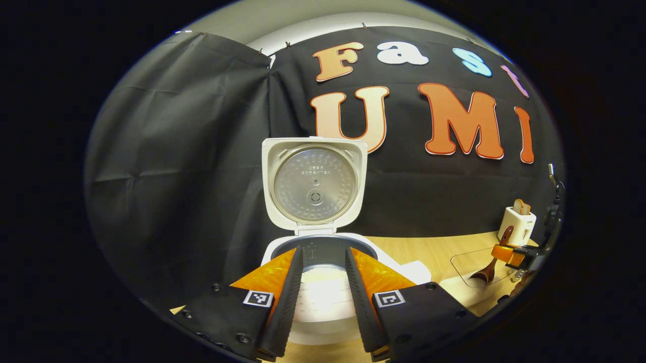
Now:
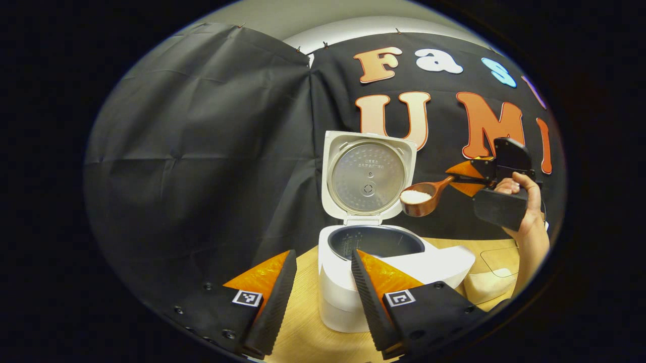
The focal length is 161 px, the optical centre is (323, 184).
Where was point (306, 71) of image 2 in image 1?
[265, 73]
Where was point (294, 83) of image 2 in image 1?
[251, 87]
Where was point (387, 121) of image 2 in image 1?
[343, 120]
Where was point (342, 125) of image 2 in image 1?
[299, 127]
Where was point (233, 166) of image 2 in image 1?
[190, 179]
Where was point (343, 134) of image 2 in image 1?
[282, 141]
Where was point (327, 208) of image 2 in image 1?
[275, 220]
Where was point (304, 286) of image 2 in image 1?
hidden
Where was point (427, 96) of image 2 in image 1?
[385, 90]
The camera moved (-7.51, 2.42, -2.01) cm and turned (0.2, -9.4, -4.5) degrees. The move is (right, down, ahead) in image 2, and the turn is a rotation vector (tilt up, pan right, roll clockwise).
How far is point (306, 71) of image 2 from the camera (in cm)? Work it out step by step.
Same point in image 1: (265, 73)
Lens distortion: too large to triangulate
Estimated depth ~ 87.0 cm
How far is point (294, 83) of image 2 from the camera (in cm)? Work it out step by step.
Same point in image 1: (251, 87)
Lens distortion: too large to triangulate
Estimated depth ~ 78.7 cm
